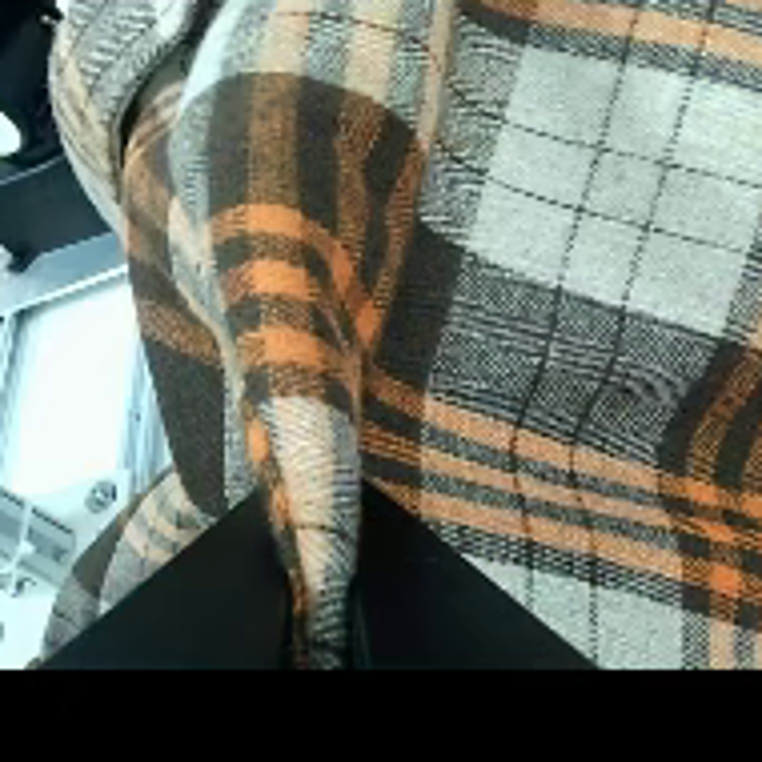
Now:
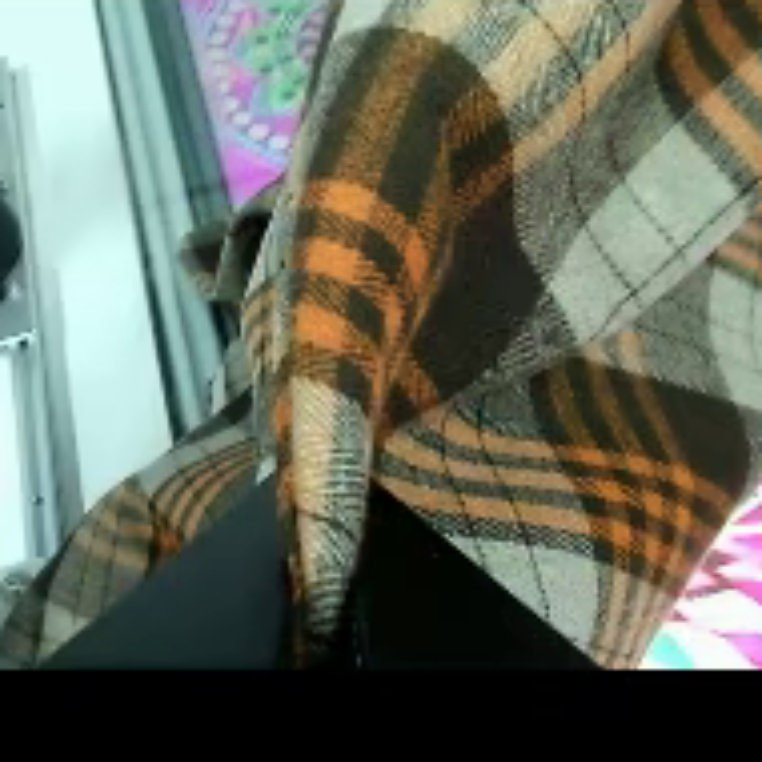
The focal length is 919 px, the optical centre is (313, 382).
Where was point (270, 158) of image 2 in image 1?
hidden
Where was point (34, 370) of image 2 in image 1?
hidden
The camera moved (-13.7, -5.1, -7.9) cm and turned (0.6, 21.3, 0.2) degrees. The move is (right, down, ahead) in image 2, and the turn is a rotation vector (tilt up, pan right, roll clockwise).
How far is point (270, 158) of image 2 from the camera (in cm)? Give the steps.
In image 1: hidden, so can't triangulate
Estimated depth ~ 72.5 cm
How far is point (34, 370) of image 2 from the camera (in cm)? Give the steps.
In image 1: hidden, so can't triangulate
Estimated depth ~ 64.4 cm
